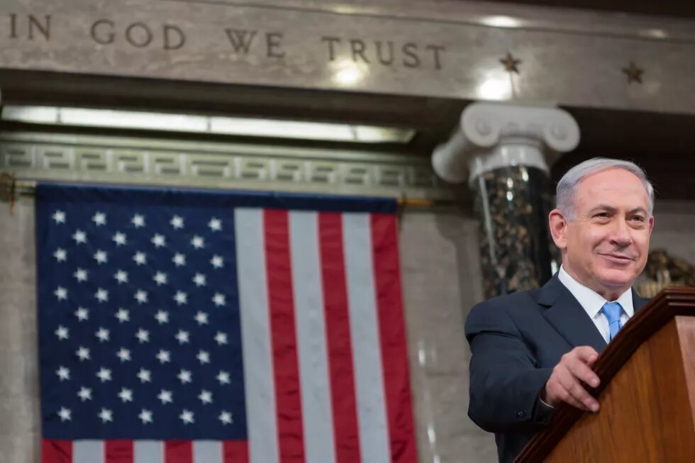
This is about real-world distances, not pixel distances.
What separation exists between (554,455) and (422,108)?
34.5 feet

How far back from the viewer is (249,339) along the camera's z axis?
1498 cm

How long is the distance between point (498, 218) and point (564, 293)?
908 centimetres

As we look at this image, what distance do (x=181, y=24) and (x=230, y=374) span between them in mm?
2343

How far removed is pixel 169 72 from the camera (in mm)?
14213

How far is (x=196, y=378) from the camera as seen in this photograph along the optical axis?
14612mm

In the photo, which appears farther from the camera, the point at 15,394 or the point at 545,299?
the point at 15,394

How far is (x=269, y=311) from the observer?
15.1 m

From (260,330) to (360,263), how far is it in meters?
1.03

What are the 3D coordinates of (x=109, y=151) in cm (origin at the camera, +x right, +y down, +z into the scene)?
(-166, -56, 1548)

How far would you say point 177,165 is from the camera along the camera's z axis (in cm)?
1574

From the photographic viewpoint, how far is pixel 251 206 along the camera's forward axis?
15507 millimetres

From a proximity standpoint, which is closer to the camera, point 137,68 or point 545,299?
point 545,299

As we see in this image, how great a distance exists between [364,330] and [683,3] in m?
3.66

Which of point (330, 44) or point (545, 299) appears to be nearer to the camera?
point (545, 299)

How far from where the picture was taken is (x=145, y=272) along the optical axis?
1489 cm

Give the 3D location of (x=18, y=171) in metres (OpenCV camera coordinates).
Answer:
(-2.25, -0.41, 15.14)

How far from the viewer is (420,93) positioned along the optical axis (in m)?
15.1

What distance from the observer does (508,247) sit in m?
14.7

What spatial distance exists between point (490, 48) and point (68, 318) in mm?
3620

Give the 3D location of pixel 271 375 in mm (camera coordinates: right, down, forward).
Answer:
(-513, 969, 14901)
